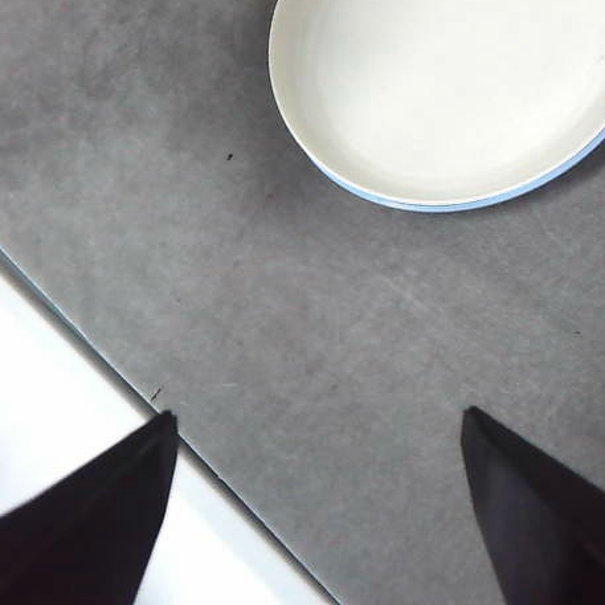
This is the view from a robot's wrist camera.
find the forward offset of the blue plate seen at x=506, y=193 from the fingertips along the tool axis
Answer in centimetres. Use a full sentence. In the gripper's forward direction, the gap from the tips to the blue plate seen at x=506, y=193 measures 19.8 centimeters.
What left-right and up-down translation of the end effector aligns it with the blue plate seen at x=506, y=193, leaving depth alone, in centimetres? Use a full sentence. The planar move that aligns the end effector with the blue plate seen at x=506, y=193 is 9.6 centimeters right and 0.5 centimeters up.
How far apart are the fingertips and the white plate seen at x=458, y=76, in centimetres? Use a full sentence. The white plate seen at x=458, y=76 lies roughly 27.5 centimeters from the fingertips.
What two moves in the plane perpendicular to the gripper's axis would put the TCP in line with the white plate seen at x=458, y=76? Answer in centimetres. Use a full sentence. The in-plane displacement from the gripper axis to the white plate seen at x=458, y=76 amounts to 8.0 centimeters right and 6.0 centimeters up.
